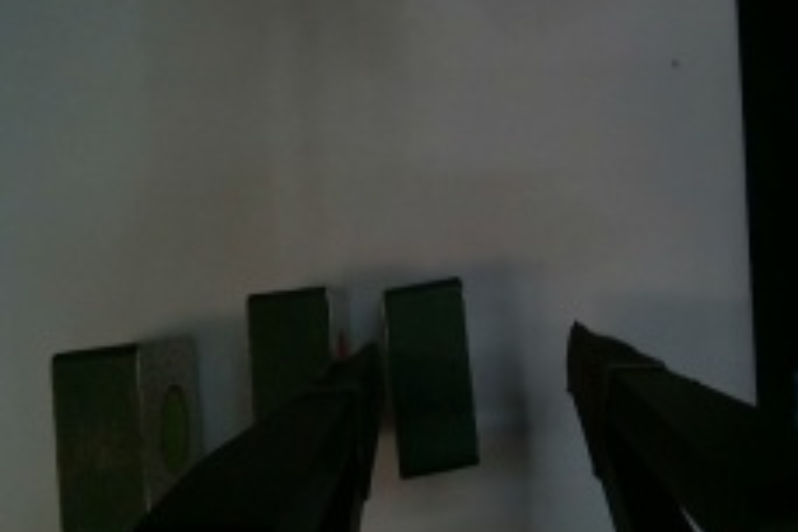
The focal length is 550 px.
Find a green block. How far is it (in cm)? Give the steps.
Position in the image: (428, 355)
Opposite edges: (389, 383), (469, 375)
Size in the image = √((469 - 389)² + (383 - 375)²) = 80 px
True size ≈ 2.1 cm
Distance = focal length × true size / size in the image = 550 × 2.1 / 80 = 14.4 cm
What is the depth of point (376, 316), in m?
0.177
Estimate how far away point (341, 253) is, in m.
0.177
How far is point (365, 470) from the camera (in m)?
0.130
